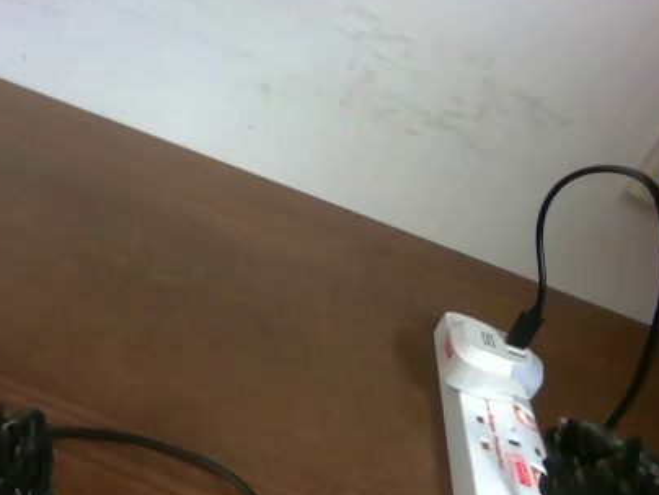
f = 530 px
Prompt: how much left or right till im lined up with the white adapter block located at (488, 370)
Answer in cm. Answer in JSON. Positive means right.
Response: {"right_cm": 12.1}

Prompt: Along the approach axis only, how far from the fingertips to the white adapter block located at (488, 370) in cm? Answer in JSON.
Response: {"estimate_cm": 22.1}

